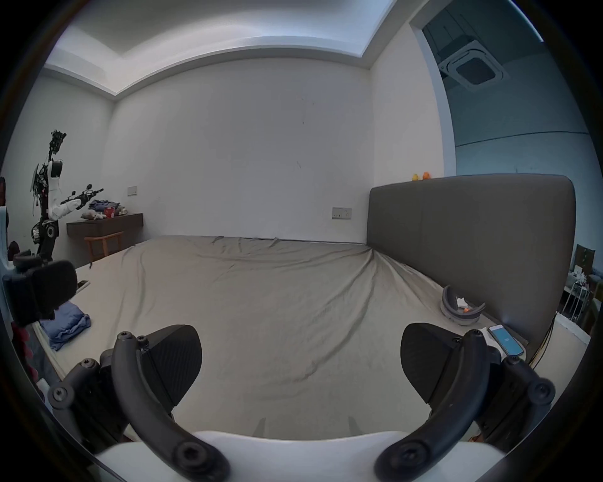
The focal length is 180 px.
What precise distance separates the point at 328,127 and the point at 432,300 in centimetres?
147.5

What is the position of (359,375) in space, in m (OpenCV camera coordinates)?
(0.115, 0.268, 0.278)

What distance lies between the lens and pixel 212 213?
1.43 metres

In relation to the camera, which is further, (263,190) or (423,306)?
(263,190)

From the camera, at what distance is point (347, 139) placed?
1365mm

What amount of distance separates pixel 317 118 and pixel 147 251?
66.58 inches

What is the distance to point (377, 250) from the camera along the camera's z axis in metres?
1.29

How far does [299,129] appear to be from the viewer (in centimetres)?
133.0

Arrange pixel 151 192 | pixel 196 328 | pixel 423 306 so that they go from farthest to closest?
1. pixel 151 192
2. pixel 423 306
3. pixel 196 328

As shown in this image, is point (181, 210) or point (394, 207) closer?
point (394, 207)

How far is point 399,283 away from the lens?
708mm

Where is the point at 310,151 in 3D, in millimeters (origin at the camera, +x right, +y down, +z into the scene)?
(78, -758, 1377)

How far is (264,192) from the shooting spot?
1.43m

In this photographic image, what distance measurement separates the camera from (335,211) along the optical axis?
1494mm

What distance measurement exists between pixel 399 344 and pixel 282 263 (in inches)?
26.72

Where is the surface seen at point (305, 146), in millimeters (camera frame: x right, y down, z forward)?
(30, -804, 1365)

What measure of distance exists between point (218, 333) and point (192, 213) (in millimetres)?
1384

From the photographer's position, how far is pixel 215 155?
52.14 inches

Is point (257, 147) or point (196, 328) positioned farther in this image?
point (257, 147)

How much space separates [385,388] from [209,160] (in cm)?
176.1

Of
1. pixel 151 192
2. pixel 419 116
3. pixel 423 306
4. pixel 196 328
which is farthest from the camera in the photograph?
pixel 151 192

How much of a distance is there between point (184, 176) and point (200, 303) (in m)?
1.38

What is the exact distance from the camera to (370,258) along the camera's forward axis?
1.07m
